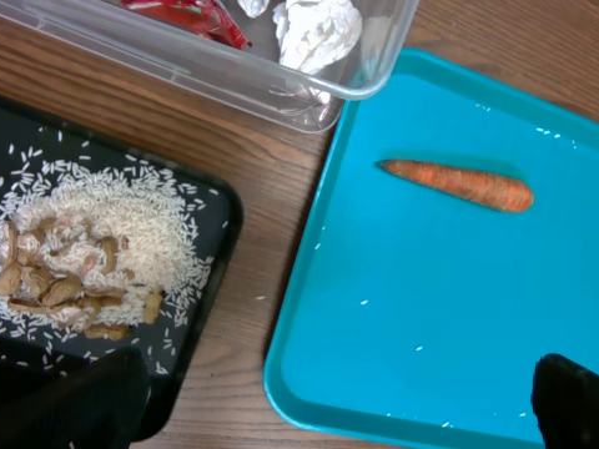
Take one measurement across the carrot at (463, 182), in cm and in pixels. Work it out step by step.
Actual span ≈ 12.3 cm
Edge pixels: (383, 161), (532, 201)
Span in the image = √((532 − 383)² + (201 − 161)²) = 154 px
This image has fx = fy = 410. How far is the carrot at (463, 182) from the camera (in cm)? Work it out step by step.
Distance = focal length × actual span / span in the image = 410 × 12.3 / 154 = 32.7 cm
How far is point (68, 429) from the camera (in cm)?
6.9
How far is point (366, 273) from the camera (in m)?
0.32
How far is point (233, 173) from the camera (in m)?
0.29
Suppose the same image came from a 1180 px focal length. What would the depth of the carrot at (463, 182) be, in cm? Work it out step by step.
Distance = focal length × actual span / span in the image = 1180 × 12.3 / 154 = 94.2 cm
